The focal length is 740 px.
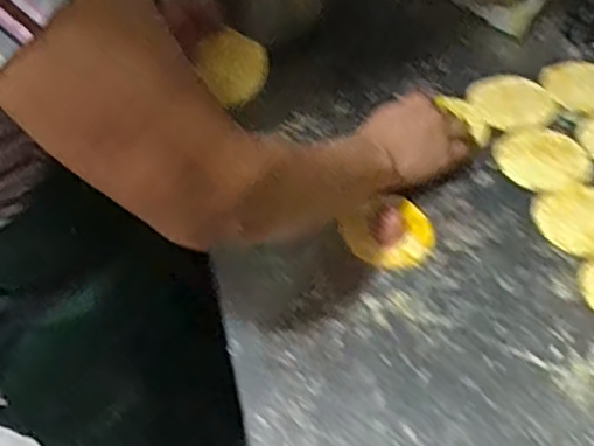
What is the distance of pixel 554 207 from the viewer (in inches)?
28.03

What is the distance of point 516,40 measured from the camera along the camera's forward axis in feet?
2.756

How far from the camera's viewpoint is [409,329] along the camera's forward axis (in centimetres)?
62.6

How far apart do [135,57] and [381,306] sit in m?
0.339

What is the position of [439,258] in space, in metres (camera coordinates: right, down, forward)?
(0.128, 0.032, 0.676)

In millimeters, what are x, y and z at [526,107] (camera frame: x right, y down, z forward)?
(242, -121, 799)

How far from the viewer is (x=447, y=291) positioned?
652 millimetres

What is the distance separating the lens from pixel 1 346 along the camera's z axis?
578 mm

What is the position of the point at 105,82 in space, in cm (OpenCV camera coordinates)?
(-10.1, -7.4, 38.7)

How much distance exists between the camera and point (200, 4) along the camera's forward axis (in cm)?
75.3

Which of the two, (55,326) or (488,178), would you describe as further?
(488,178)

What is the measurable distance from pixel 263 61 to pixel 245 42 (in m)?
0.025

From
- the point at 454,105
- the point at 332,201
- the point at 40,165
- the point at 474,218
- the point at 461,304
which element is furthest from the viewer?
the point at 454,105

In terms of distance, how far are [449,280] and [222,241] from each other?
24.3cm

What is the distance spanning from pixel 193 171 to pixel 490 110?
1.465ft

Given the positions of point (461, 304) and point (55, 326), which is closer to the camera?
point (55, 326)

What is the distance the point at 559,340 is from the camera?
0.617 metres

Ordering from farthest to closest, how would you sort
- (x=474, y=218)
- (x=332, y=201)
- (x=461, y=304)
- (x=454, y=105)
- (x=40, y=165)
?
1. (x=454, y=105)
2. (x=474, y=218)
3. (x=461, y=304)
4. (x=332, y=201)
5. (x=40, y=165)

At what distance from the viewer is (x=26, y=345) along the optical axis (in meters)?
0.578

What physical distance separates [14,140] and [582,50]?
0.674 metres

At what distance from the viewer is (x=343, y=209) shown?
0.586m

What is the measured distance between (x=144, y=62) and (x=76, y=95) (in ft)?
0.132

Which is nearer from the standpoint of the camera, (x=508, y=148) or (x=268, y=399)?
(x=268, y=399)
